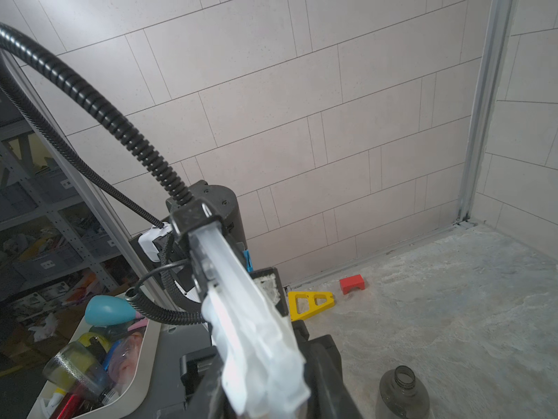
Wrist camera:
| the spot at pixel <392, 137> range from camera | 66 cm. |
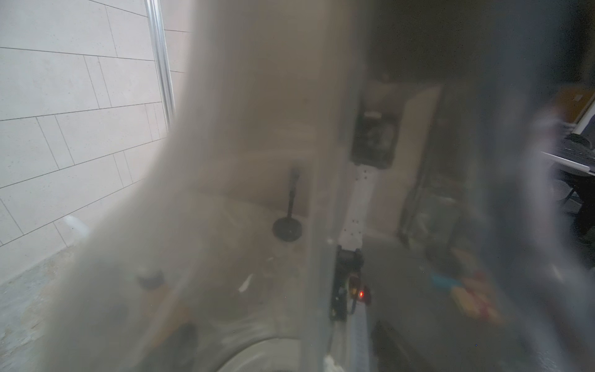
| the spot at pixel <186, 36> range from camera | 69 cm. |
